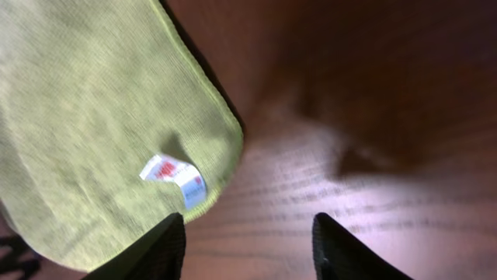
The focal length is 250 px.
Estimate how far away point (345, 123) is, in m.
0.10
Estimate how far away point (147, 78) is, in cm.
12.9
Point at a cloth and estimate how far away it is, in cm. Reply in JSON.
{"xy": [111, 99], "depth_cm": 14.5}
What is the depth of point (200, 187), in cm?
14.0
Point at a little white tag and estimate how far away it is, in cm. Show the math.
Pixel: (165, 169)
Endpoints: (149, 160), (205, 197)
Span in the image = √((205 - 149)² + (197 - 160)²) = 67 px
Real span ≈ 4.1 cm
Depth = focal length × real span / span in the image = 250 × 4.1 / 67 = 15.3 cm
